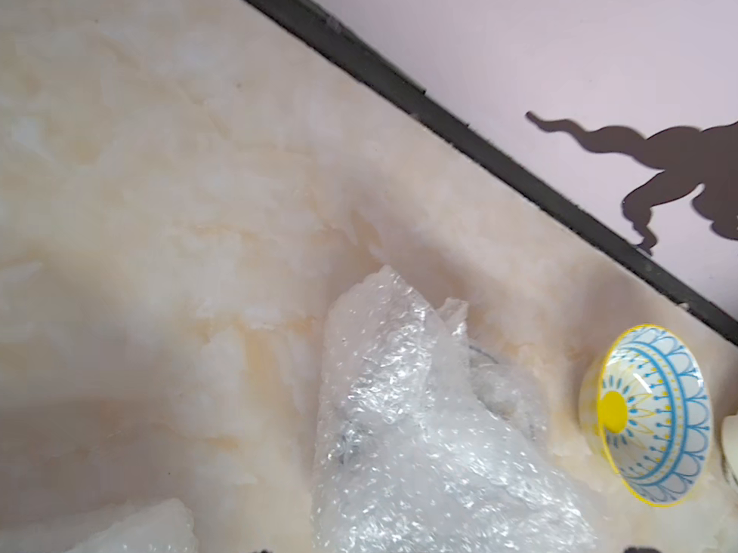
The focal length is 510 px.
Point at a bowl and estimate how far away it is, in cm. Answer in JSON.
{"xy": [642, 392], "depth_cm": 41.6}
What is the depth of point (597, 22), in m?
0.32
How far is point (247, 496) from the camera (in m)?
0.27
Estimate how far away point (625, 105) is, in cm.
37.0
